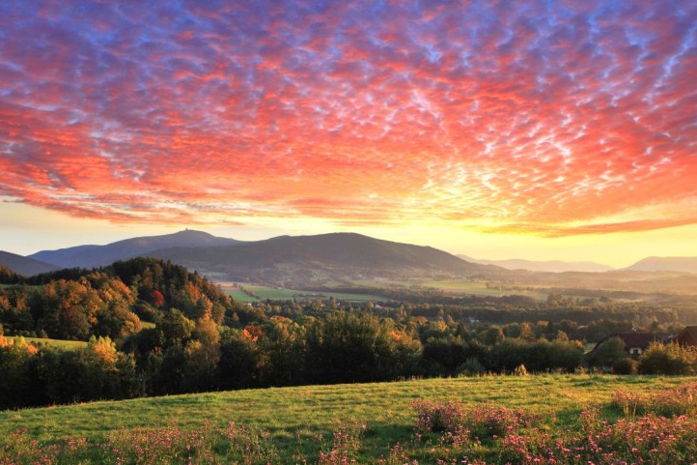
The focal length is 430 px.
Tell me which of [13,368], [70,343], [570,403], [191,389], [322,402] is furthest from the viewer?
[70,343]

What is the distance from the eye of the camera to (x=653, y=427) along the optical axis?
8758 millimetres

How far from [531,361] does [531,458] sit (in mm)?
44243

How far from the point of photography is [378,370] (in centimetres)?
4239

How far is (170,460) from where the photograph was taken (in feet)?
32.4

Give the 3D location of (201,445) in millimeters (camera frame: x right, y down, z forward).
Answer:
(-3721, 5386, 10714)

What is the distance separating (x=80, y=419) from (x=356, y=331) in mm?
28818

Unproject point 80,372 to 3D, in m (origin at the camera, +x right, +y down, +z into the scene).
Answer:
(-26.70, 14.05, 41.97)

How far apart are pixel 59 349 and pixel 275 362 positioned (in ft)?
80.2

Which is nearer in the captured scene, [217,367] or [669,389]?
[669,389]

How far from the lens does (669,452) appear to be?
25.1 ft

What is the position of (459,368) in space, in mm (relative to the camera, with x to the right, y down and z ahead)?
(10715, 13364, 42210)

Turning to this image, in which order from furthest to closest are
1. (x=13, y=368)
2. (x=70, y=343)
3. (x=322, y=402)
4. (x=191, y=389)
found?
1. (x=70, y=343)
2. (x=191, y=389)
3. (x=13, y=368)
4. (x=322, y=402)

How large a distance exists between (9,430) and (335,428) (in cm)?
1241

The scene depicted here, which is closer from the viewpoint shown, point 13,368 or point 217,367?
point 13,368

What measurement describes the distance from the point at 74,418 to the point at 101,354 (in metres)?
29.3

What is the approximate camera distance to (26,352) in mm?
41898

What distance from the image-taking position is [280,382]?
152ft

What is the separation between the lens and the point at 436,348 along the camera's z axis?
50.9 metres

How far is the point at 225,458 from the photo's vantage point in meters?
9.75

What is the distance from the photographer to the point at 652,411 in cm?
1181

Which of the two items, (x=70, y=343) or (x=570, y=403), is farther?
(x=70, y=343)

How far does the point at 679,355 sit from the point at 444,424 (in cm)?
2869
